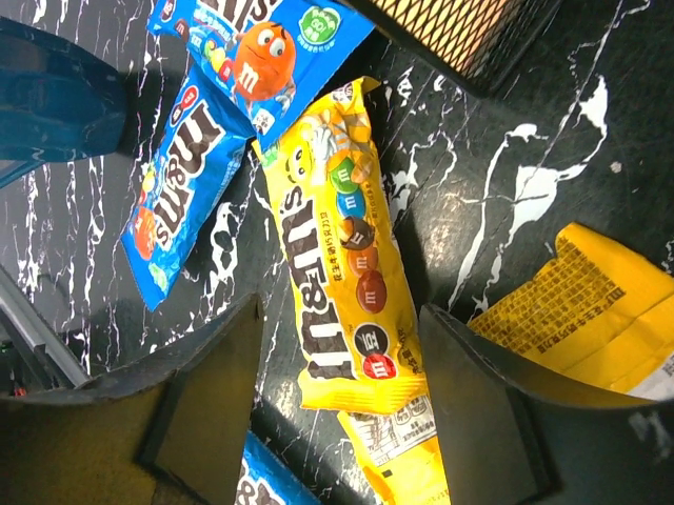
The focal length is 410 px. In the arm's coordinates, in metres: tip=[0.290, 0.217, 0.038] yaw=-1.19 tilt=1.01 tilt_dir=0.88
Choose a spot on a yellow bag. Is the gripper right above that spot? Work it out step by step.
Yellow bag: at (354, 307)
Going straight down, the gripper lands at: (337, 310)
Error right in the picture ≈ 0.006 m
Error up in the picture ≈ 0.001 m
Picture right, in the arm's axes = (cos(yaw), sin(yaw)) = (cos(-1.19), sin(-1.19)) = (0.372, -0.928)
Picture up, in the arm's axes = (-sin(yaw), cos(yaw)) = (0.928, 0.372)
Move = error right × picture right + error up × picture up = 0.006 × (0.372, -0.928) + 0.001 × (0.928, 0.372) = (0.003, -0.005) m
Target = tip + move = (0.290, 0.217) + (0.003, -0.005) = (0.293, 0.212) m
Distance to move = √(0.003² + (-0.005)²) = 0.006 m
Lined up (within 0.02 m)? 0.006 < 0.02, so yes
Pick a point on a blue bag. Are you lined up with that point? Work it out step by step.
Blue bag: at (195, 162)
Going straight down, the gripper lands at: (337, 310)
Error right in the picture ≈ -0.087 m
Error up in the picture ≈ 0.064 m
Picture right, in the arm's axes = (cos(yaw), sin(yaw)) = (cos(-1.19), sin(-1.19)) = (0.372, -0.928)
Picture up, in the arm's axes = (-sin(yaw), cos(yaw)) = (0.928, 0.372)
Move = error right × picture right + error up × picture up = -0.087 × (0.372, -0.928) + 0.064 × (0.928, 0.372) = (0.027, 0.105) m
Target = tip + move = (0.290, 0.217) + (0.027, 0.105) = (0.317, 0.322) m
Distance to move = √(0.027² + 0.105²) = 0.108 m
Lined up (within 0.02 m)? 0.108 ≥ 0.02, so no
